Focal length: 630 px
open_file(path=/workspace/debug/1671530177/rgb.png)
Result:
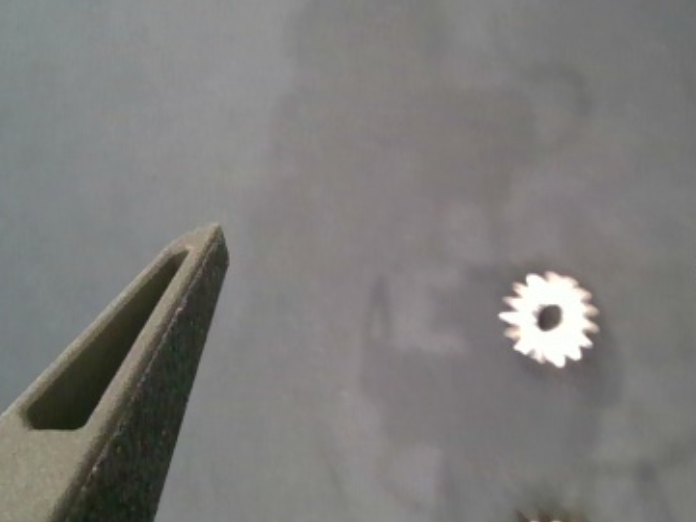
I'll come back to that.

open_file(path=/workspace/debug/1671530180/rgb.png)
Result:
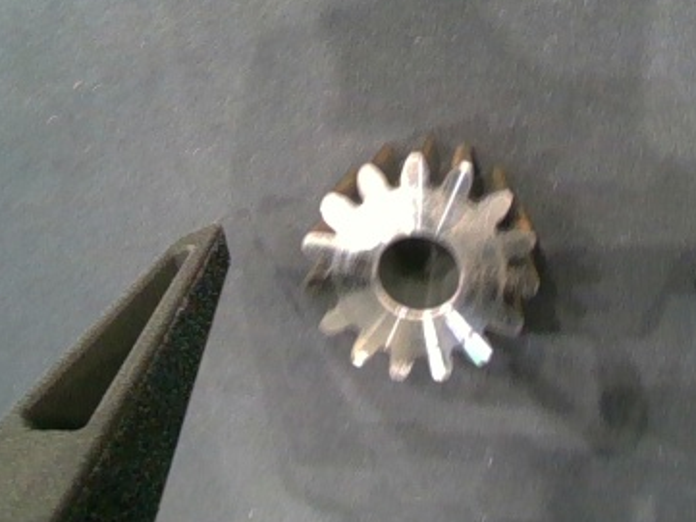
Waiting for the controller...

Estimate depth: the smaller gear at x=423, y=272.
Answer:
Its depth is about 117 mm.
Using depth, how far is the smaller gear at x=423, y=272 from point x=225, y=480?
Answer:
Looks like 85 mm.
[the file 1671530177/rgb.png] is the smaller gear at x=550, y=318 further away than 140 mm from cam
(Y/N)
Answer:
Y.
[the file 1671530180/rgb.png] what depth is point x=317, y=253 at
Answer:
About 113 mm from the camera.
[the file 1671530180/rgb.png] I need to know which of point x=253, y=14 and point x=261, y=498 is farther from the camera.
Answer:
Probably point x=261, y=498.
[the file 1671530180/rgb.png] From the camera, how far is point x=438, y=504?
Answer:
Its depth is about 156 mm.
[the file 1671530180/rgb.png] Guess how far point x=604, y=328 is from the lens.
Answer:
The depth is 133 mm.
